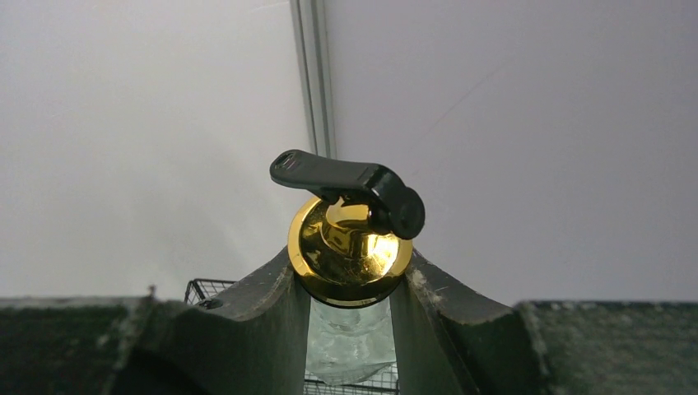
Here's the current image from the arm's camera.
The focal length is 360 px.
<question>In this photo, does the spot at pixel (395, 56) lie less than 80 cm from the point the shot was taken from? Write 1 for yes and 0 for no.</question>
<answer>1</answer>
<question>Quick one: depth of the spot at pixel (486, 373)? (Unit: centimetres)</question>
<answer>Around 5.0 cm.</answer>
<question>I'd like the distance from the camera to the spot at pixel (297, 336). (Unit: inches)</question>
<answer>About 3.9 in.</answer>
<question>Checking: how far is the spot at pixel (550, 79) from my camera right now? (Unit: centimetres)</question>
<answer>Estimated at 27.2 cm.</answer>
